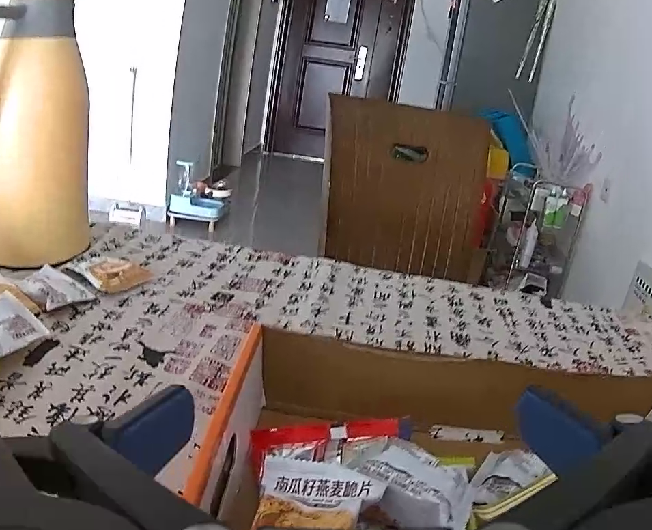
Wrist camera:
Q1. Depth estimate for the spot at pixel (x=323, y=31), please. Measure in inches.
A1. About 171.1 inches.

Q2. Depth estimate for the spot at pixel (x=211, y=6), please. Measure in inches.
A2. About 108.0 inches.

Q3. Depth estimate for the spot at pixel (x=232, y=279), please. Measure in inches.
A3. About 21.8 inches.

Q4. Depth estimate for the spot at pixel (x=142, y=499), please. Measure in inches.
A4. About 2.7 inches.

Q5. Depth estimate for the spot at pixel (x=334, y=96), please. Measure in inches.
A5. About 41.8 inches.

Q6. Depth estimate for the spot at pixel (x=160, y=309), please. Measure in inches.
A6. About 18.5 inches.

